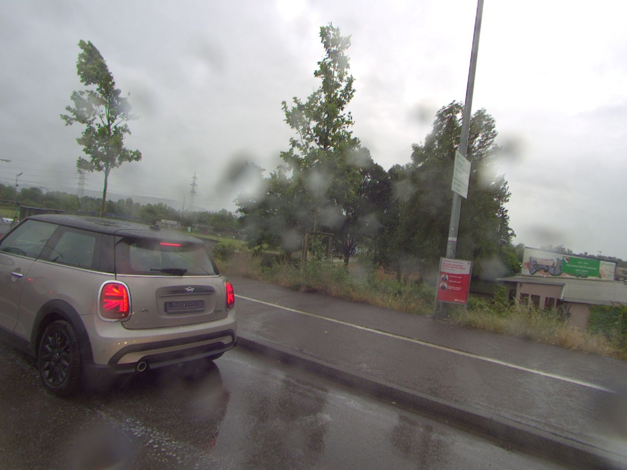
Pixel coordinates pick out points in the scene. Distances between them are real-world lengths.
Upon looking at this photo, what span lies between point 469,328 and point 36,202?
22.3 meters

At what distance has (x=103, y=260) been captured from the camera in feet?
11.2

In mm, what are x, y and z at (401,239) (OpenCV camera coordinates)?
(8096, 422, 34800)

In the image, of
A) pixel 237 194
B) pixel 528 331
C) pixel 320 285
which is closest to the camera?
pixel 528 331

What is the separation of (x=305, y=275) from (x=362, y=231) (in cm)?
2940

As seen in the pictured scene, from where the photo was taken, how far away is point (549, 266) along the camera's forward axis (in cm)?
4838

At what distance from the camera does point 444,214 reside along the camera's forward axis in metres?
32.4

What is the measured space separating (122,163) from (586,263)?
51.4 m

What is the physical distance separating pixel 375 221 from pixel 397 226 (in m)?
5.32

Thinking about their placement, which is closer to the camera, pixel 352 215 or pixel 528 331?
pixel 528 331

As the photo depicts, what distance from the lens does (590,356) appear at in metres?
6.12

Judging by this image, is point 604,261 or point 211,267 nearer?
point 211,267

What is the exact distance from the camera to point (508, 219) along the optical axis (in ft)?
170

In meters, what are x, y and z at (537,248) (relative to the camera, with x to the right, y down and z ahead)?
(29.65, 1.67, 49.47)

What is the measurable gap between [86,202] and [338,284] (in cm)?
1846

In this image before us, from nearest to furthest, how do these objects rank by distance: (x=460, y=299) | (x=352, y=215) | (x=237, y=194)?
(x=460, y=299) → (x=237, y=194) → (x=352, y=215)

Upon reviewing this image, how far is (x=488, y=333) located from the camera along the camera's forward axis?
278 inches

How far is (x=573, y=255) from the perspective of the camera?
1849 inches

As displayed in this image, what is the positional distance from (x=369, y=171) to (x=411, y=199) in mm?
8922

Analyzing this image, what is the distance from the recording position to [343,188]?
1095 centimetres

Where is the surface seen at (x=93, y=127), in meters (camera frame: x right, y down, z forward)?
(-9.53, -4.50, 17.60)

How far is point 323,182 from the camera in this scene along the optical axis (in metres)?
11.2
